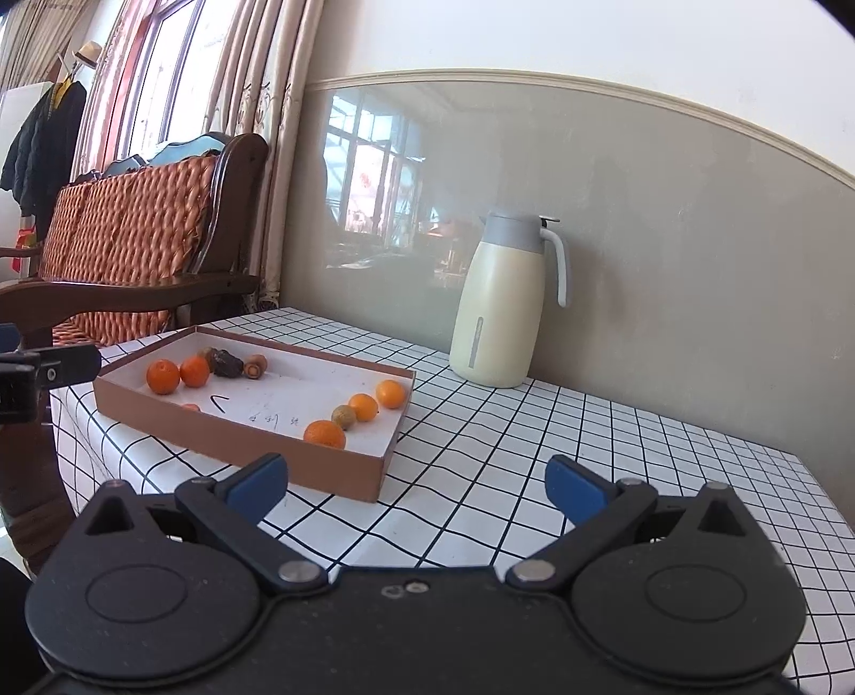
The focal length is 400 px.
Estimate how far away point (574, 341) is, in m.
0.681
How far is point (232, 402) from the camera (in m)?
0.430
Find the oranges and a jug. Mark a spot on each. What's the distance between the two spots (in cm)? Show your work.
Oranges: pixel (162, 377), depth: about 39.7 cm
Jug: pixel (503, 305), depth: about 58.3 cm
Difference in the image plane: about 43.7 cm
Depth difference = 58.3 - 39.7 = 18.6 cm
Distance = sqrt(difference in the image plane^2 + depth difference^2) = sqrt(43.7^2 + 18.6^2) = 47.5 cm
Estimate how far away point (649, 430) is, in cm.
54.4
